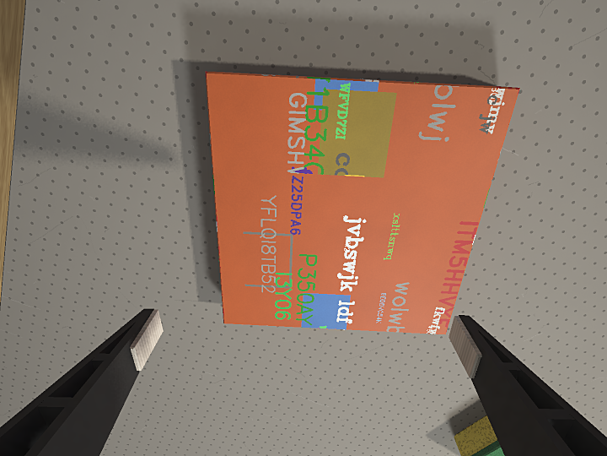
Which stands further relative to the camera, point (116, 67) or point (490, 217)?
point (490, 217)

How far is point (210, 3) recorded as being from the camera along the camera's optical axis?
6.92 inches

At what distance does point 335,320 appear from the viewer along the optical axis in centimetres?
23.7

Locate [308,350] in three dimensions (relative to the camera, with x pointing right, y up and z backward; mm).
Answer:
(5, -104, -280)

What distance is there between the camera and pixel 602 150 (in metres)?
0.20

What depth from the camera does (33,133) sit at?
0.21m

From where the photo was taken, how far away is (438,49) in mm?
183

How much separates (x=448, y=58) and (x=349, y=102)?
0.07 meters

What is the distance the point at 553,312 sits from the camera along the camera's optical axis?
0.847 ft

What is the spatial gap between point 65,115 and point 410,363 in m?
0.31

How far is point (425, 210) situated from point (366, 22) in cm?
11.0

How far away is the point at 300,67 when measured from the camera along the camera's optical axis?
7.41 inches

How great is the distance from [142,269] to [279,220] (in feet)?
0.40

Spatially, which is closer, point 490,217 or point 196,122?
point 196,122

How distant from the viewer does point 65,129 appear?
20.5 centimetres

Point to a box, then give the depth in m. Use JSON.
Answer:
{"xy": [349, 197], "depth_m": 0.197}

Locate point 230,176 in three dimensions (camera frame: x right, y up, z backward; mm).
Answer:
(-43, 30, -193)

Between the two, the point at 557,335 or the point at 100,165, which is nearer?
the point at 100,165
